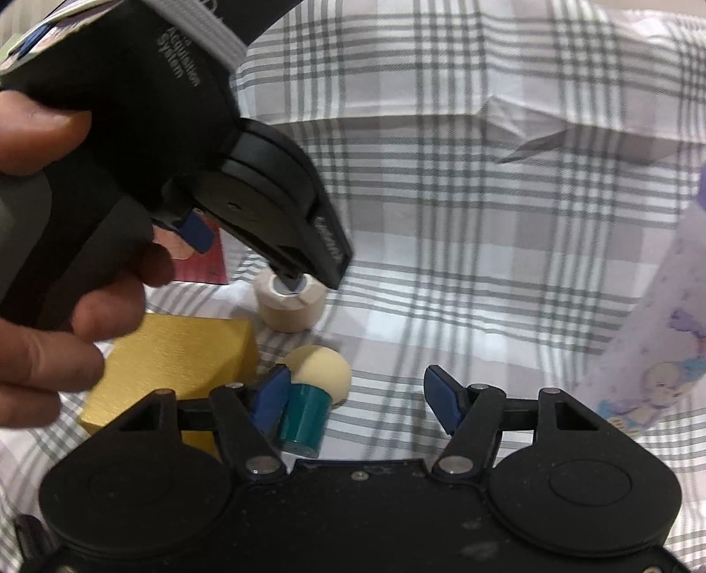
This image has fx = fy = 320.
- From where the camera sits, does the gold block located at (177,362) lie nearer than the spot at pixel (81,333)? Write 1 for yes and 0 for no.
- 0
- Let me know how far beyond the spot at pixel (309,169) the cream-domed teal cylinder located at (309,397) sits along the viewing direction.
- 5cm
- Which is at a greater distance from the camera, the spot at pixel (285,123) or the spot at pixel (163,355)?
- the spot at pixel (285,123)
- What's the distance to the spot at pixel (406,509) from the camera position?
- 5cm
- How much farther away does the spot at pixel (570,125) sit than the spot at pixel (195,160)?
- 8cm
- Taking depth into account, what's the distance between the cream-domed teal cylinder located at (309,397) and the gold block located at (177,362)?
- 7cm
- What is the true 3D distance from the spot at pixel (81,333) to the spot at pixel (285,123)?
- 20cm
